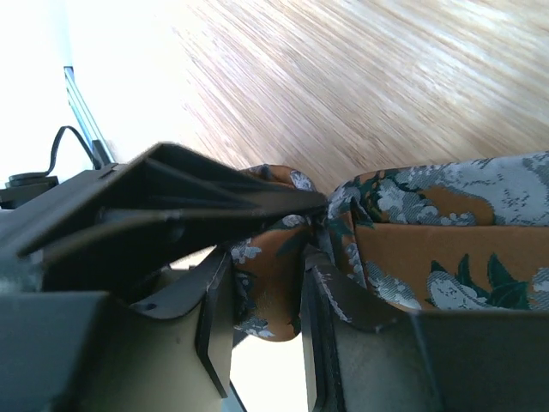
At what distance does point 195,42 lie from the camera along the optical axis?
0.732ft

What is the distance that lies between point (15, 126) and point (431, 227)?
780 millimetres

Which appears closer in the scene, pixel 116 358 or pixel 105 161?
pixel 116 358

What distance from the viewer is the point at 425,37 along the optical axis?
10.7cm

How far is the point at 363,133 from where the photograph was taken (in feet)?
0.44

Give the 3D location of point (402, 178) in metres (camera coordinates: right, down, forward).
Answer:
(0.043, -0.009, 0.115)

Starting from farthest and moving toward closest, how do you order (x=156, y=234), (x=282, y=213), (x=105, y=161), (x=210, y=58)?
(x=105, y=161), (x=210, y=58), (x=282, y=213), (x=156, y=234)

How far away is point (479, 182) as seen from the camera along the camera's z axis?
97mm

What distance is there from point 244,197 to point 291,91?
0.206ft

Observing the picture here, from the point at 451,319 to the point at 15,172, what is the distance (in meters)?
0.87

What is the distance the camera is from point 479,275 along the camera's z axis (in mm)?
97

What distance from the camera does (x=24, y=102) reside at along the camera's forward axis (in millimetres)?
618

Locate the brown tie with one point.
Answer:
(412, 249)

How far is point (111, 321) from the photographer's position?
4.1 centimetres

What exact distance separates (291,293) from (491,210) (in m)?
0.07

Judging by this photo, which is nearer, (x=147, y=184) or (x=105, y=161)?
(x=147, y=184)

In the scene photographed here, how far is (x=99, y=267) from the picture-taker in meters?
0.08

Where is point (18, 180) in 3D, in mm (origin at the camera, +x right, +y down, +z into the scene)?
(-317, -31, 409)
